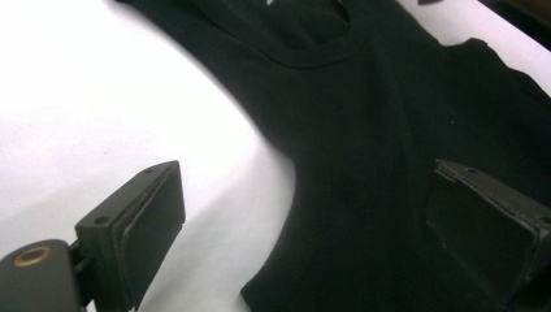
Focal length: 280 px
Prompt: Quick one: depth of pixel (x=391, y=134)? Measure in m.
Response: The depth is 0.189 m.

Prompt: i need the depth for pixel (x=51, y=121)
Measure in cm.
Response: Roughly 13.4 cm from the viewpoint.

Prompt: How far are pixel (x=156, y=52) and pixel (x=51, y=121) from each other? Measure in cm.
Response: 7.1 cm or so.

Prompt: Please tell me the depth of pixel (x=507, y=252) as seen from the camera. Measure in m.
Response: Somewhere near 0.063 m.

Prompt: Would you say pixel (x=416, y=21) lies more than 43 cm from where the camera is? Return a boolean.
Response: false

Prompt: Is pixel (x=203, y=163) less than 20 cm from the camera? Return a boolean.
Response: true

